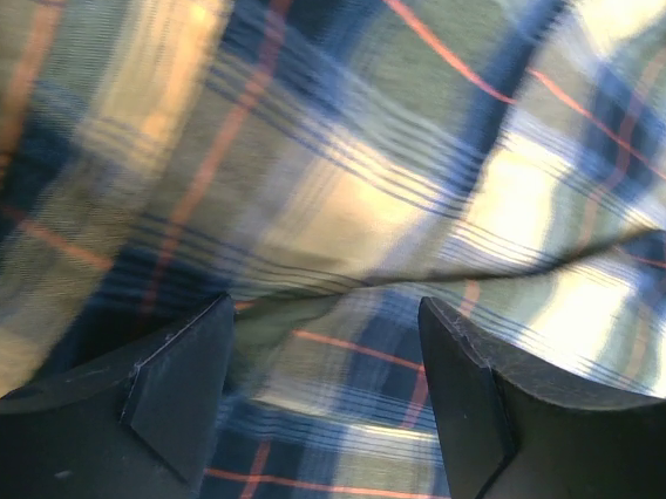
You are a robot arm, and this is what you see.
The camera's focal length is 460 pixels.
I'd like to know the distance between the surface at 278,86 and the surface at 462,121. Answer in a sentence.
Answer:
The distance is about 2.7in.
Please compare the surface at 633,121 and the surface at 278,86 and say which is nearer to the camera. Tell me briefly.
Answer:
Looks like the surface at 278,86.
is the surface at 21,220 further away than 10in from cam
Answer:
no
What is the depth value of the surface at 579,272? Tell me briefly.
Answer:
Approximately 8.1in.
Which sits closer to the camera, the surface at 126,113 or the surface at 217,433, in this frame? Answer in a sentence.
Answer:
That would be the surface at 126,113.
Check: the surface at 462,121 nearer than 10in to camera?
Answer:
yes
